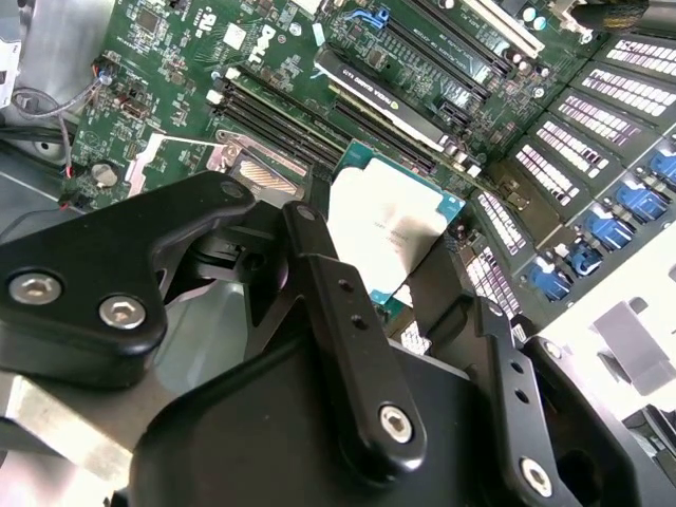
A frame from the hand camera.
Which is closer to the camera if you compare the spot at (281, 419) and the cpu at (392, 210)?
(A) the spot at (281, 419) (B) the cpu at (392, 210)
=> A
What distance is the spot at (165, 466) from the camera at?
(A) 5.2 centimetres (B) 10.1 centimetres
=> A
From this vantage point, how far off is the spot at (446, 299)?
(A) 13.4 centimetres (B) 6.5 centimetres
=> A
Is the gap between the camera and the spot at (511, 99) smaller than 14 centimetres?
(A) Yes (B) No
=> B
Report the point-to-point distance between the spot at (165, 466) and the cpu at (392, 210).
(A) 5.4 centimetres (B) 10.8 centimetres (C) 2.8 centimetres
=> B
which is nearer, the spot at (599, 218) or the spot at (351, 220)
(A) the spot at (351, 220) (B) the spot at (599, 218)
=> A
